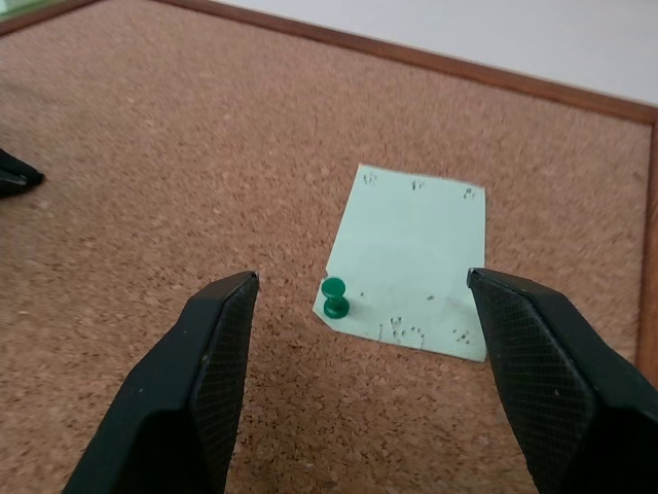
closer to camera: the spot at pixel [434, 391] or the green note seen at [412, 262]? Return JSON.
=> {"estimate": "spot at pixel [434, 391]"}
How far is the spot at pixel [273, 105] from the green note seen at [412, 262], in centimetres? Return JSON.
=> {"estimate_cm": 11.1}
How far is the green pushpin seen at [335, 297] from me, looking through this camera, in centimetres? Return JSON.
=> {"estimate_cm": 11.1}
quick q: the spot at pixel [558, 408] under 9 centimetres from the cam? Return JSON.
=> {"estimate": true}
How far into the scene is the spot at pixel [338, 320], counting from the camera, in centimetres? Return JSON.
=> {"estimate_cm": 11.7}
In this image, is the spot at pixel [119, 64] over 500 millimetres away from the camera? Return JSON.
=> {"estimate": false}
